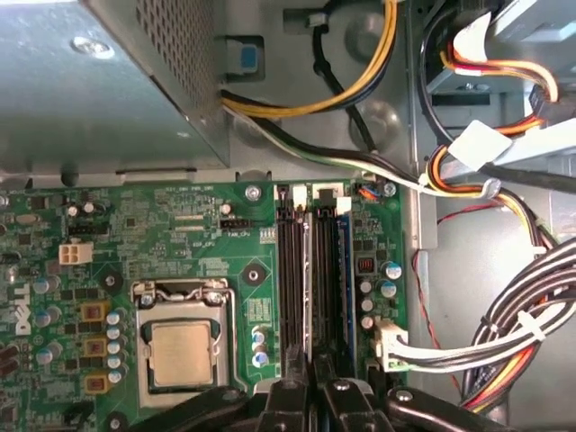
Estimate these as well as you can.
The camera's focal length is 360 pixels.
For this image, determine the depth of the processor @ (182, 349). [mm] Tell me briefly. The distance from the camera to the processor @ (182, 349) is 182 mm.
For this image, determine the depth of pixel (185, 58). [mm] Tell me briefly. The distance from the camera to pixel (185, 58) is 106 mm.
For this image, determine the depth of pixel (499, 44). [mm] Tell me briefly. The distance from the camera to pixel (499, 44) is 142 mm.
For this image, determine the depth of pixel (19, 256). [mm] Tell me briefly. The distance from the camera to pixel (19, 256) is 186 mm.
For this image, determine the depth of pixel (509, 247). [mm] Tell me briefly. The distance from the camera to pixel (509, 247) is 211 mm.
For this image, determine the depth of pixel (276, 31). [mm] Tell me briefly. The distance from the camera to pixel (276, 31) is 202 mm.
